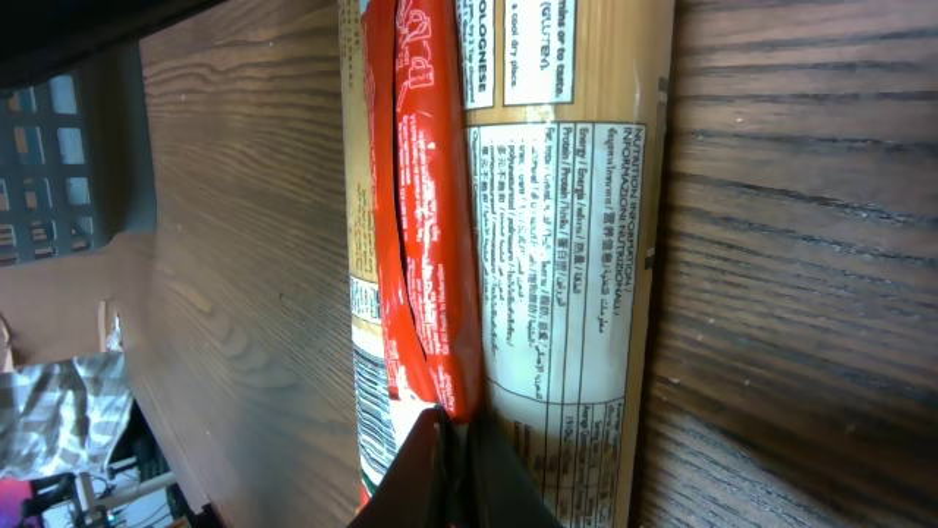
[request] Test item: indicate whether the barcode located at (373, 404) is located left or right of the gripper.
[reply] left
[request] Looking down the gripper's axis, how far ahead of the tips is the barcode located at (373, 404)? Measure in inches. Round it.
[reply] 1 in
